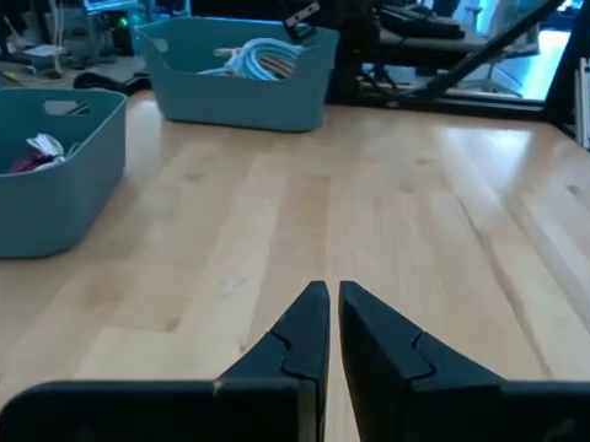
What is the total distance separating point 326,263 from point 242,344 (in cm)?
10.1

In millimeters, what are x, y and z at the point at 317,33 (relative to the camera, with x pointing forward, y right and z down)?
(605, 34, -284)

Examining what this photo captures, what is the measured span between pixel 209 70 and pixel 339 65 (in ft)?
0.737

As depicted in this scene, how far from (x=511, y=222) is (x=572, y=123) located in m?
0.423

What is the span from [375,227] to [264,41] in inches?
14.68

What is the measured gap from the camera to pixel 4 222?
0.285 metres

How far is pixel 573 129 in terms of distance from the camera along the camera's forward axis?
2.098ft

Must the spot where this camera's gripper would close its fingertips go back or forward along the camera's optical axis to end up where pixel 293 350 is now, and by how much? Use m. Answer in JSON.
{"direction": "back", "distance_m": 0.042}

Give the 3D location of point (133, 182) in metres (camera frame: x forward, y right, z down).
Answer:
(0.409, -0.167, -0.040)

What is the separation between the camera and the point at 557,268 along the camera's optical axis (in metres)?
0.328

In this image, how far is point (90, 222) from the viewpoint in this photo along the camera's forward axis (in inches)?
13.40

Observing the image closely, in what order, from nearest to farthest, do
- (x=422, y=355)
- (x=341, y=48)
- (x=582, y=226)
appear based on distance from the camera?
(x=422, y=355)
(x=582, y=226)
(x=341, y=48)

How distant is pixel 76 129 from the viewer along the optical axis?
43.3 cm

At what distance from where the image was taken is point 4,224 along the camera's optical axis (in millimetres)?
286

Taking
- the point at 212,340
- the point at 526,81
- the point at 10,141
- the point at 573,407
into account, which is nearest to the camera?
the point at 573,407

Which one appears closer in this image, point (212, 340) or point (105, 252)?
point (212, 340)

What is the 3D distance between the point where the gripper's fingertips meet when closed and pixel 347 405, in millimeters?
137

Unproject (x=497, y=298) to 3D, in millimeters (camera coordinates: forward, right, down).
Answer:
(294, 150, 58)

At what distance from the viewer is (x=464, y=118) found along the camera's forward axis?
0.631m

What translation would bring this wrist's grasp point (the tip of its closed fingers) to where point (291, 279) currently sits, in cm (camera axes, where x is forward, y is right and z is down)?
(19.2, -1.2, 2.4)

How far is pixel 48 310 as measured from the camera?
264 mm

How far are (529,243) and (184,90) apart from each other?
1.486 feet

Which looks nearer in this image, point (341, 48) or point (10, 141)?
point (10, 141)

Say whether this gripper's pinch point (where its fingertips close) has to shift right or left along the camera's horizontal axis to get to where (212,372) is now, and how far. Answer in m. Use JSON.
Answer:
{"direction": "left", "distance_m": 0.059}

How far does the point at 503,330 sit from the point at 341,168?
0.250m

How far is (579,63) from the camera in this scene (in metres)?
0.648

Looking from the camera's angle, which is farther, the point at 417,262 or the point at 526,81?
the point at 526,81
